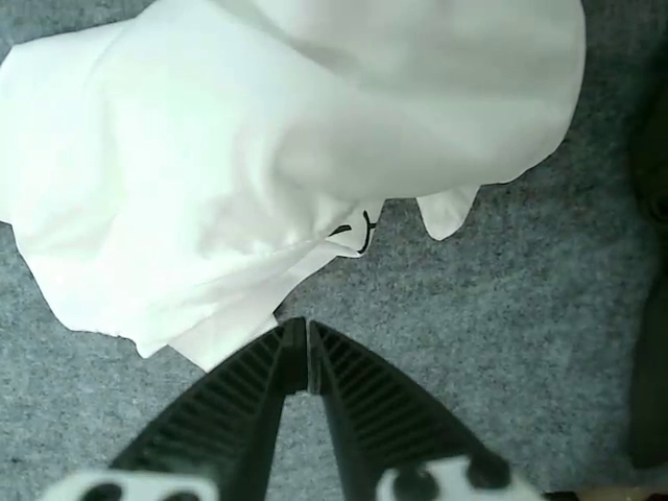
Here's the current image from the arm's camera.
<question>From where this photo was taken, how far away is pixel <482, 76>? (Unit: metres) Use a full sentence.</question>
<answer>Measured from the camera, pixel <482, 76> is 0.145 metres away.</answer>
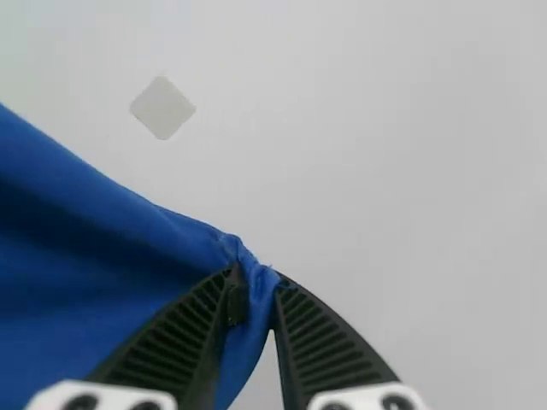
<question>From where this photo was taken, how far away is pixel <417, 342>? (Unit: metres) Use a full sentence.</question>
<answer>Measured from the camera, pixel <417, 342> is 0.460 metres away.</answer>
